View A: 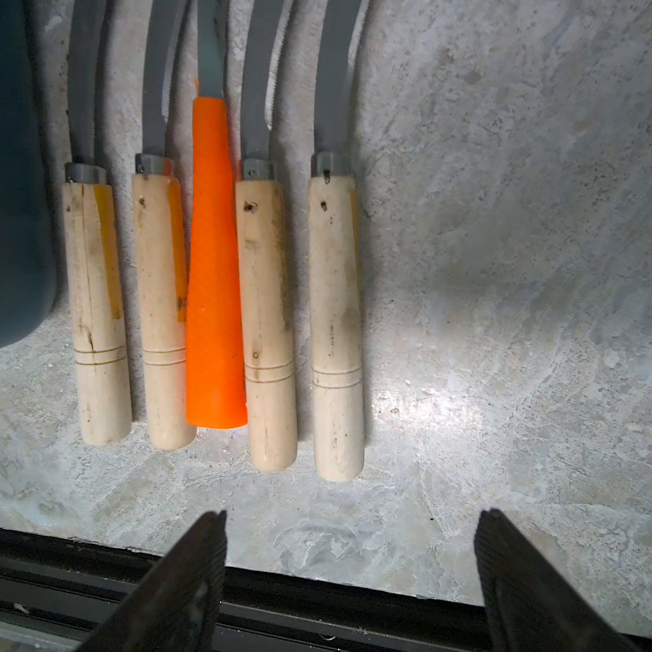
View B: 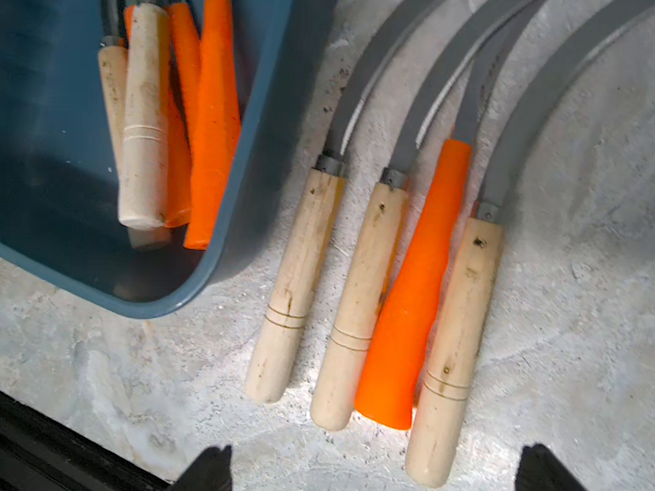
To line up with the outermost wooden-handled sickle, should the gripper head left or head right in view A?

Left

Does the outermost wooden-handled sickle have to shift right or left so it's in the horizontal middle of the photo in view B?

Left

